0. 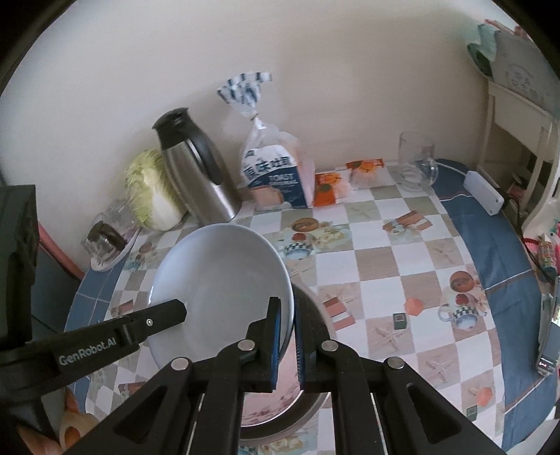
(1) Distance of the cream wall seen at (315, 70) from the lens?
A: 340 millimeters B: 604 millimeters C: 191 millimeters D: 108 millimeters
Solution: A
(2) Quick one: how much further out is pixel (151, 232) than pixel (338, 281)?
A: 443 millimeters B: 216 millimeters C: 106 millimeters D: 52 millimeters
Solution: B
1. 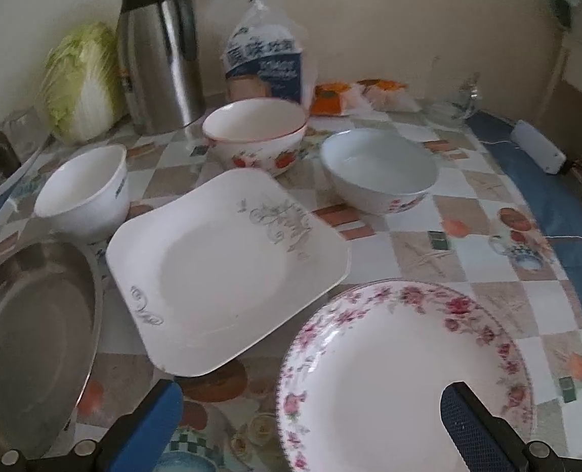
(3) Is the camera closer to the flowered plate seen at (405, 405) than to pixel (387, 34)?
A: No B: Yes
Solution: B
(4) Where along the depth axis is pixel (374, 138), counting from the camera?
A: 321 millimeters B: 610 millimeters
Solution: A
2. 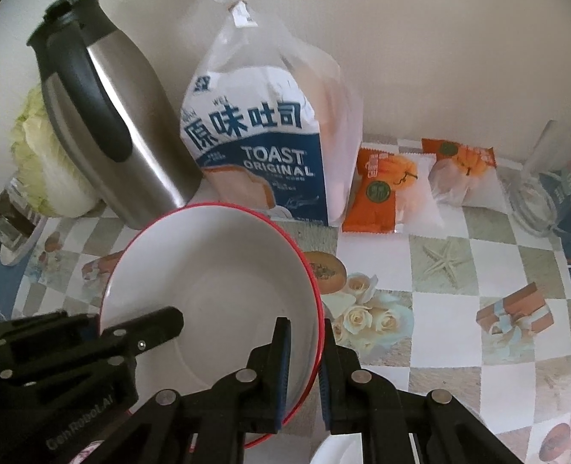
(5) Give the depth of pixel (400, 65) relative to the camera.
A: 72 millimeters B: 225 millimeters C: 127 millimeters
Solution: B
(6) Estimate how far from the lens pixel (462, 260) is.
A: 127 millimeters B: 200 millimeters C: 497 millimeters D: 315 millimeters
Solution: B
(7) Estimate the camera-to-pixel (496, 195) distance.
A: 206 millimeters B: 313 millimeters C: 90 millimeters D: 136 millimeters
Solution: A
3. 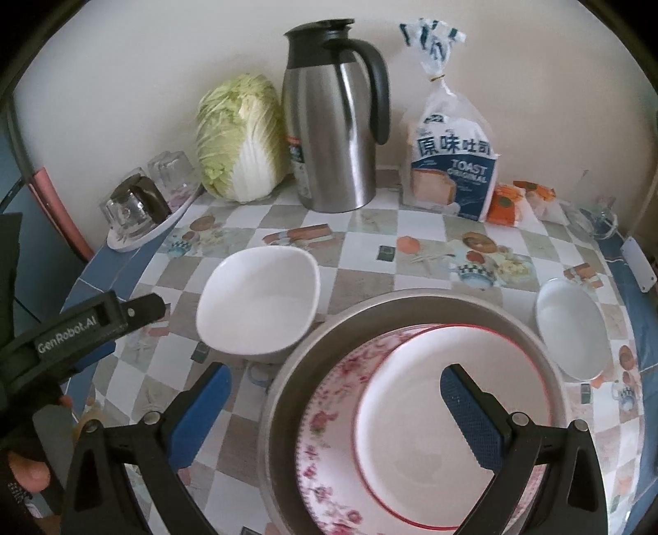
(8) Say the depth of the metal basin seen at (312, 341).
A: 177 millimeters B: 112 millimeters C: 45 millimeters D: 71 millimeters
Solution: A
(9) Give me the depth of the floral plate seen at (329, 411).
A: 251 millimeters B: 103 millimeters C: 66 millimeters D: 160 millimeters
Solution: D
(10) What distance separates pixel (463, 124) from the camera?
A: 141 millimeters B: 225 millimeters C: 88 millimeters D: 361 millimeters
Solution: B
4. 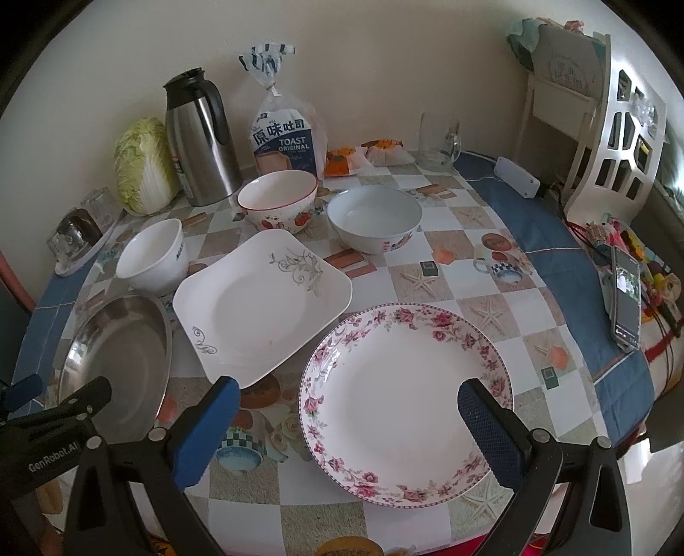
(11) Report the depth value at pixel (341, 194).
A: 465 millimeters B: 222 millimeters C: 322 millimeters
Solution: C
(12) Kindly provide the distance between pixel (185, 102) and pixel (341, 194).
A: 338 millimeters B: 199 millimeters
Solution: A
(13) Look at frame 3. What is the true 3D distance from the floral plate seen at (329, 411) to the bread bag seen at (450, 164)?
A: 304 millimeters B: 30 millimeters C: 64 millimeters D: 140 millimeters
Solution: A
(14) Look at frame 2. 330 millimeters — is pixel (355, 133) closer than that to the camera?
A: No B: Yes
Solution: B
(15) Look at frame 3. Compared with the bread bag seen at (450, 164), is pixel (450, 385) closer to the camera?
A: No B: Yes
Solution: B
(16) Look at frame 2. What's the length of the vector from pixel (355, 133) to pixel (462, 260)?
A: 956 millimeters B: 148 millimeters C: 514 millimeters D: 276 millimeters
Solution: B
